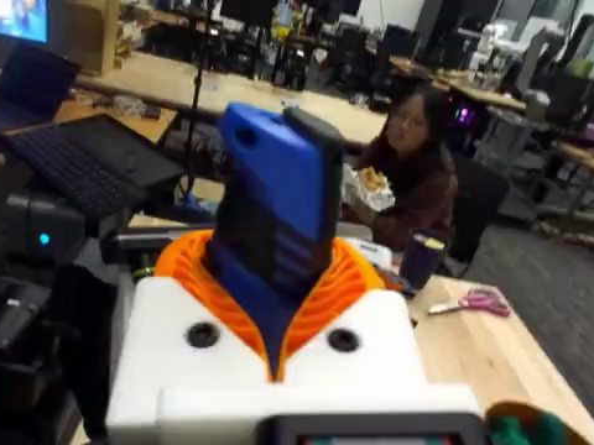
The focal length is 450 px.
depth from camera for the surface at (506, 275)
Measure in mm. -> It's roughly 2723 millimeters from the lens.
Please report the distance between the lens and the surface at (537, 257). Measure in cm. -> Maybe 310.1 centimeters.
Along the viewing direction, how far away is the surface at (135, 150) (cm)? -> It's 113.8 centimeters away.
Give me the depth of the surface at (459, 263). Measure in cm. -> Roughly 185.4 centimeters.
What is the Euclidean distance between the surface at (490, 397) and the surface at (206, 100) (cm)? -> About 160.0 centimeters apart.
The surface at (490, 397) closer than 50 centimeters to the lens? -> No.
